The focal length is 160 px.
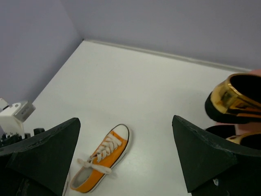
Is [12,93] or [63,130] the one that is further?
[12,93]

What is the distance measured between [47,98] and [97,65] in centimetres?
27.7

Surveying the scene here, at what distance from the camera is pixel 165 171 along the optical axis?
0.49m

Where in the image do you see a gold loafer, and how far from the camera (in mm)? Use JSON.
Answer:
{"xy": [234, 100], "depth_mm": 276}

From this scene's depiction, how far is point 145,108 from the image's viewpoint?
2.011 ft

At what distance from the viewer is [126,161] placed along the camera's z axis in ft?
1.73

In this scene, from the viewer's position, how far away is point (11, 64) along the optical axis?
0.64 meters

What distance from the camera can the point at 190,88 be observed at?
0.62 m

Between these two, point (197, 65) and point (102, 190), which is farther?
point (197, 65)

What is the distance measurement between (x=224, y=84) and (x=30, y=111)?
37.9cm

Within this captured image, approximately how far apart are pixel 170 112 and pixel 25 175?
0.55 m

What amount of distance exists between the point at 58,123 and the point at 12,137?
0.35 metres

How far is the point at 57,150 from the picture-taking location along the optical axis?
4.07 inches

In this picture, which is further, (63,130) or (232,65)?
(232,65)

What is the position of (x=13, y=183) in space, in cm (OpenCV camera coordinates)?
(-4.9, 3.5, 6.6)

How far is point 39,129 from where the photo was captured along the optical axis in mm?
330

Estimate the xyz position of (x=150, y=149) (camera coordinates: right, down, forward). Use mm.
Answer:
(64, 165, 531)

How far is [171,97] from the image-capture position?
61.8cm
